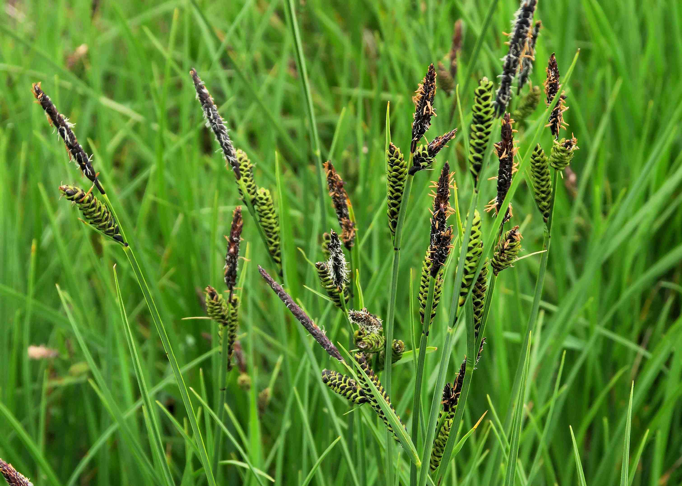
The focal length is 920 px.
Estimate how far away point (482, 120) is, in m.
0.174
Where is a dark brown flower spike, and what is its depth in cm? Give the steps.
Pixel: (215, 124)
Edges: (192, 68), (240, 177)
Size in pixels = √((240 - 192)² + (177 - 68)²) = 119 px
True size ≈ 2.7 cm
Depth = focal length × true size / size in pixels = 920 × 2.7 / 119 = 20.9 cm
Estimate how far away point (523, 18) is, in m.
0.173
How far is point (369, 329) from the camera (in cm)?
20.5
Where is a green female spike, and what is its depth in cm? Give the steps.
Pixel: (481, 127)
Edges: (474, 183), (486, 78)
Size in pixels = √((486 - 474)² + (183 - 78)²) = 106 px
True size ≈ 2.0 cm
Depth = focal length × true size / size in pixels = 920 × 2.0 / 106 = 17.4 cm
